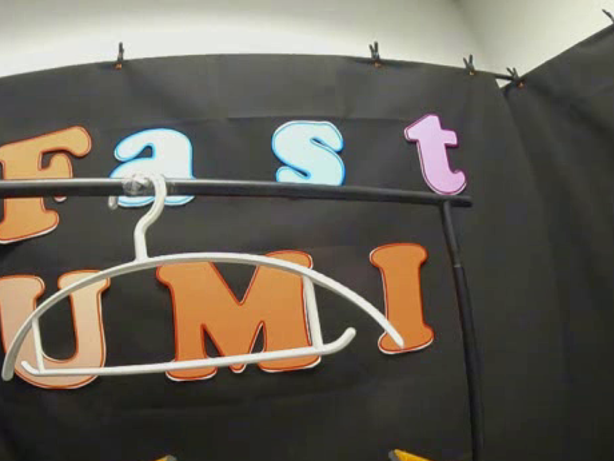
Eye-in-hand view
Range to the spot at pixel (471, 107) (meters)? Depth: 1.393 m.
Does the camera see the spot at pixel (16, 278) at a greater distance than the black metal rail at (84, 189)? Yes
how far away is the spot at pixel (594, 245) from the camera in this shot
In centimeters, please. Somewhere near 114.2 cm.
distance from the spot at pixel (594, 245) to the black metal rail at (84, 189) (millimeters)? I'd say 1373 mm.
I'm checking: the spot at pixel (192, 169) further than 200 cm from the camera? No
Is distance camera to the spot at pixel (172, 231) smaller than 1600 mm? Yes
